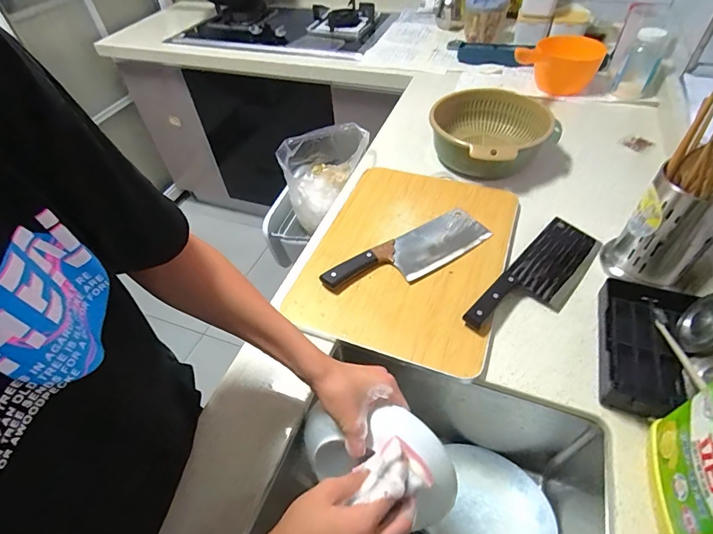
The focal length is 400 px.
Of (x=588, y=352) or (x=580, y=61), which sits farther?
(x=580, y=61)

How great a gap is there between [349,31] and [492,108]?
2.293 feet

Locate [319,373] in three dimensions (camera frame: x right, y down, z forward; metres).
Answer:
(-0.039, 0.112, 0.420)

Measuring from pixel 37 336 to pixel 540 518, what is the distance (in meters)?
0.628

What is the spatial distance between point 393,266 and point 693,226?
1.277 feet

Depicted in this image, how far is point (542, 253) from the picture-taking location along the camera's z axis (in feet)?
2.071

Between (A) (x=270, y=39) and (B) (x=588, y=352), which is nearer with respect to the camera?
(B) (x=588, y=352)

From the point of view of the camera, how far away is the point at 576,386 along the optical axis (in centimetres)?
50.3

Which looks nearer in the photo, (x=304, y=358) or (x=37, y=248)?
(x=37, y=248)

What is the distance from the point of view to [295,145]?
0.830m

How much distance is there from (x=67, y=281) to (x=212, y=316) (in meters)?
0.160

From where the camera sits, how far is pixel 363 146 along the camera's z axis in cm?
80.4

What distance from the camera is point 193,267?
1.310 feet

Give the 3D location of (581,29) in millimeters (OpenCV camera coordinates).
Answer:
(633, -668, 1123)

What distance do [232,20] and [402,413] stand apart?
5.056 ft

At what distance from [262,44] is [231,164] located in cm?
62.2

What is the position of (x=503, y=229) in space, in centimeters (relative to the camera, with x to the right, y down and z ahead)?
(24.9, -6.2, 67.2)

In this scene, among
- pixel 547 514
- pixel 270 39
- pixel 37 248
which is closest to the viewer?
pixel 37 248

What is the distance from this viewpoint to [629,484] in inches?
16.81

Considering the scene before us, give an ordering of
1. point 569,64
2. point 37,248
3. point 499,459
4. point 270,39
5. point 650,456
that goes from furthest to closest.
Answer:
1. point 270,39
2. point 569,64
3. point 499,459
4. point 650,456
5. point 37,248

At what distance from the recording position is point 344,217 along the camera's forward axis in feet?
2.352

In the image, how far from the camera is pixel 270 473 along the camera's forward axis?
0.452m

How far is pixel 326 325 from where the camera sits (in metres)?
0.566
